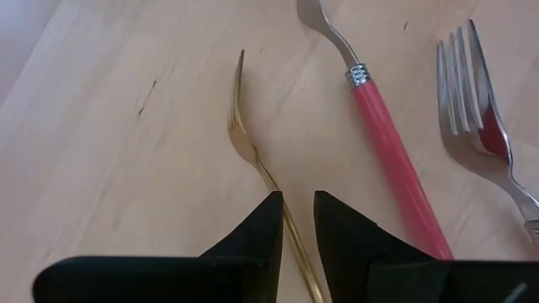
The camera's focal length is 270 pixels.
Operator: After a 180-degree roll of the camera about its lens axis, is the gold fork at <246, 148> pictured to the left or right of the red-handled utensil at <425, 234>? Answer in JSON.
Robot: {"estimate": "right"}
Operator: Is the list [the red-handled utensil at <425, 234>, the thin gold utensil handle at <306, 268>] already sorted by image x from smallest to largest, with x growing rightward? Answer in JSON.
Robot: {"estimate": "no"}
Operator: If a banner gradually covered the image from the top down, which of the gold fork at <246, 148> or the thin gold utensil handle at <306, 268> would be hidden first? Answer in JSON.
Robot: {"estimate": "the gold fork"}
